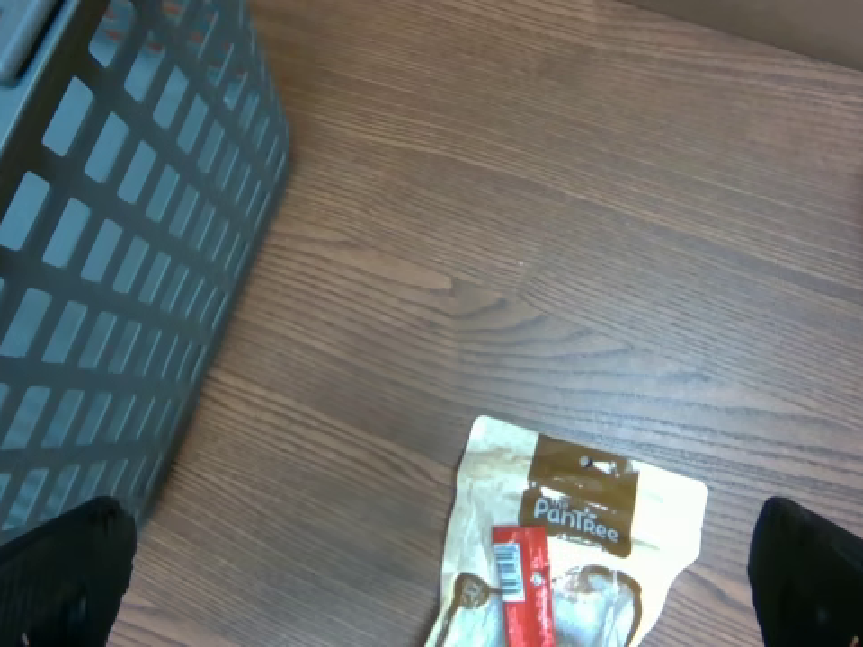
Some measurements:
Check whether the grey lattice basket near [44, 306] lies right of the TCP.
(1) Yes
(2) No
(2) No
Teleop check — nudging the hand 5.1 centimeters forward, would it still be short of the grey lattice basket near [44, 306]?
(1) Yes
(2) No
(1) Yes
